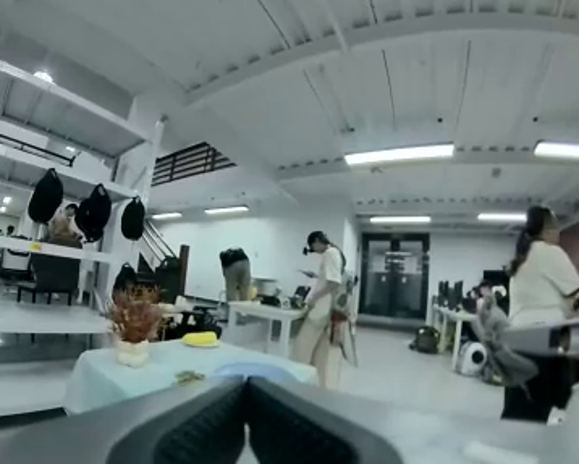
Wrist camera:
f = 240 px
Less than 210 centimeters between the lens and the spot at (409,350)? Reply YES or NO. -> NO.
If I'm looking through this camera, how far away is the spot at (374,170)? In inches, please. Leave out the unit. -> 134.6
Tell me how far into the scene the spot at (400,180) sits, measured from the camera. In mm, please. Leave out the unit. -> 4347
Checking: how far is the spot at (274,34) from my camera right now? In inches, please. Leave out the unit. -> 69.8
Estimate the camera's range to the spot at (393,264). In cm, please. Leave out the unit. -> 554.0
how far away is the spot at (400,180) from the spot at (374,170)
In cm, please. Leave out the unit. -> 123.1
